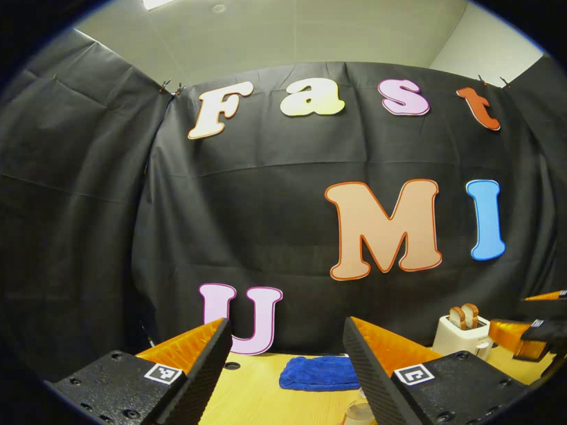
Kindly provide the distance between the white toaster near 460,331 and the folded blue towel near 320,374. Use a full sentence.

The Euclidean distance from the white toaster near 460,331 to the folded blue towel near 320,374 measures 370 mm.

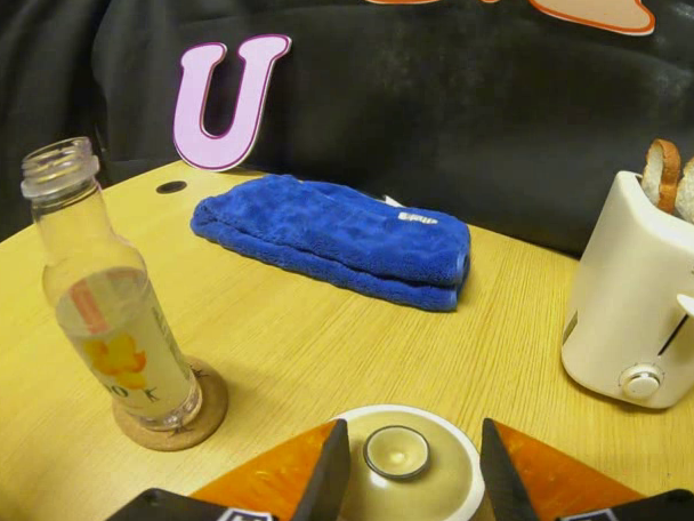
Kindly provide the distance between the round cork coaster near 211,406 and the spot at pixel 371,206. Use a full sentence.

The Euclidean distance from the round cork coaster near 211,406 to the spot at pixel 371,206 measures 348 mm.

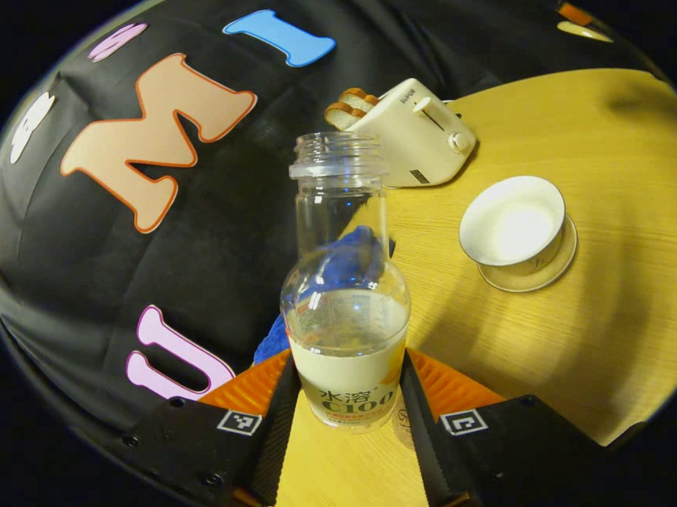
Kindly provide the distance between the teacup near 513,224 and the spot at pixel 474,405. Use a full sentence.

The Euclidean distance from the teacup near 513,224 to the spot at pixel 474,405 measures 150 mm.

